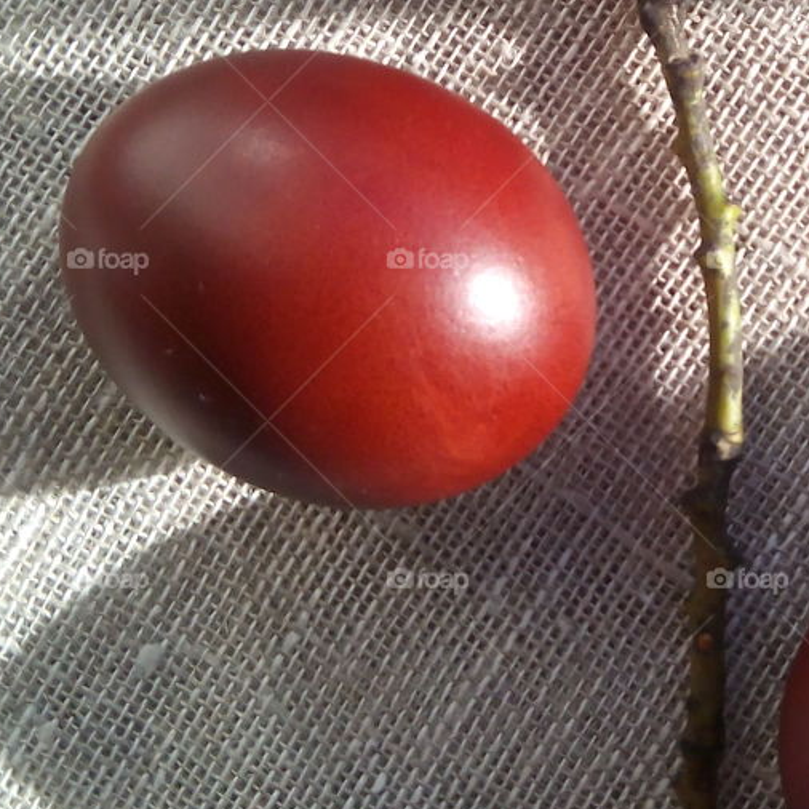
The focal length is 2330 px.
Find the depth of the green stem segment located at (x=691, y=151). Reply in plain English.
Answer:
The green stem segment located at (x=691, y=151) sits about 263 millimetres away.
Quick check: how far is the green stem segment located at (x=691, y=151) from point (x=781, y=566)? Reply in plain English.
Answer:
roughly 50 millimetres
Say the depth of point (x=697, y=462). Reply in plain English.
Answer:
Its depth is about 270 millimetres.
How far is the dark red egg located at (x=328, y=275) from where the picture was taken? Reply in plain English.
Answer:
Around 236 millimetres.
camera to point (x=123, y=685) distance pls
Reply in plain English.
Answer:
Approximately 274 millimetres.
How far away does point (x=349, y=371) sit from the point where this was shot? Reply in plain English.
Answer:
Around 237 millimetres.
